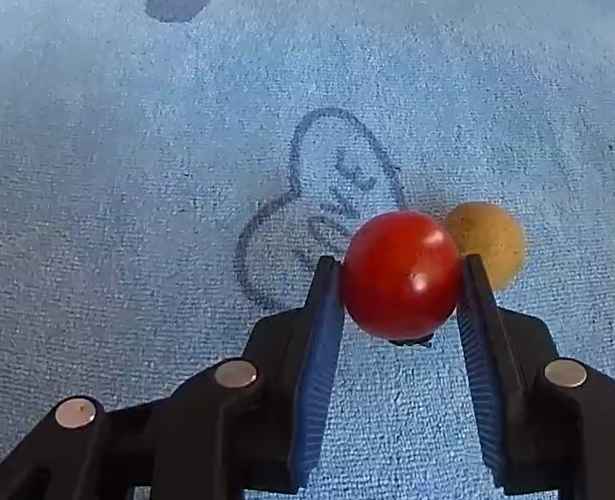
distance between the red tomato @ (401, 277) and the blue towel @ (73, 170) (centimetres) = 12.7
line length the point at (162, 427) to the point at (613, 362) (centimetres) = 14.5
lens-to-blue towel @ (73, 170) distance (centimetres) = 17.8
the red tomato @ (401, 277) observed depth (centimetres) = 11.1
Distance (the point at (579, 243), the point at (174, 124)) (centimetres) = 15.4
